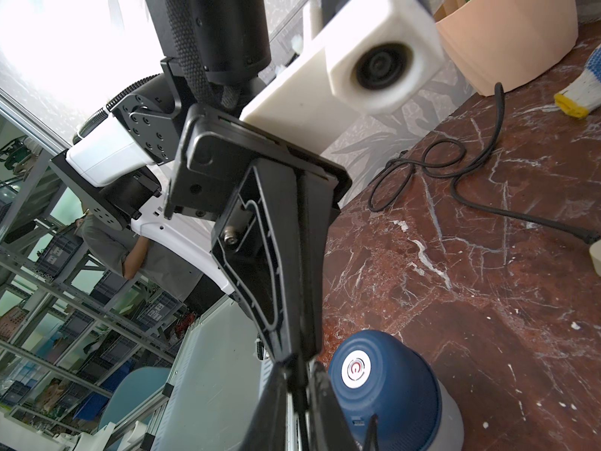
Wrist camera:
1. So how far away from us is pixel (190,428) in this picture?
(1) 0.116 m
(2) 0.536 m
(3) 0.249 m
2
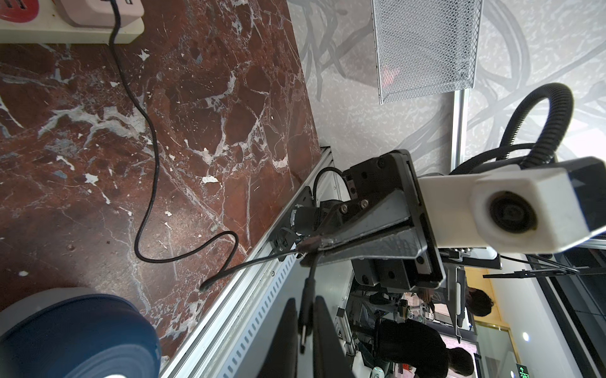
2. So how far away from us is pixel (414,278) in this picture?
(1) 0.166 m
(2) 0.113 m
1
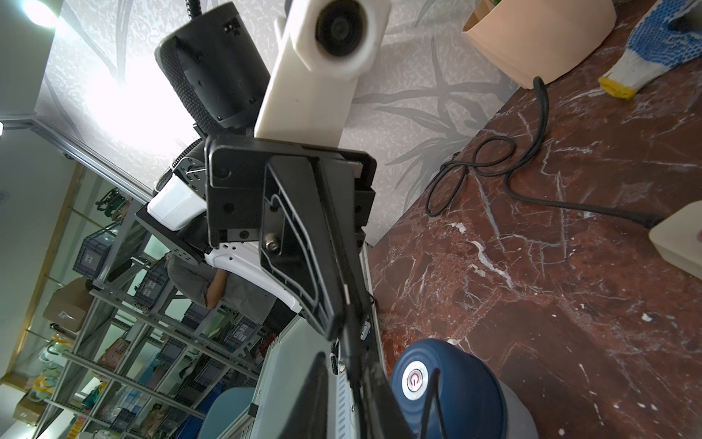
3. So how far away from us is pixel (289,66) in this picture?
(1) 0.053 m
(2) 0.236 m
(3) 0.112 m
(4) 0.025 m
3
